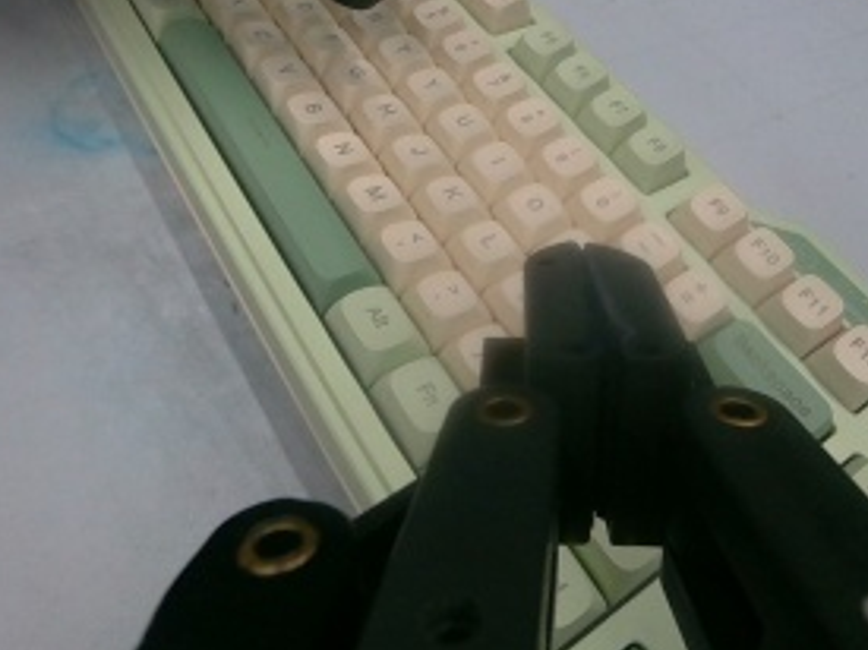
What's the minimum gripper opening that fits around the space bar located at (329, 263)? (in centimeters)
1.6

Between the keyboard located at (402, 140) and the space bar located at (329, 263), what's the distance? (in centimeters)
4.8

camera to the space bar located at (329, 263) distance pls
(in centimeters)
17.3

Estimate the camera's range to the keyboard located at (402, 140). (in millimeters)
201

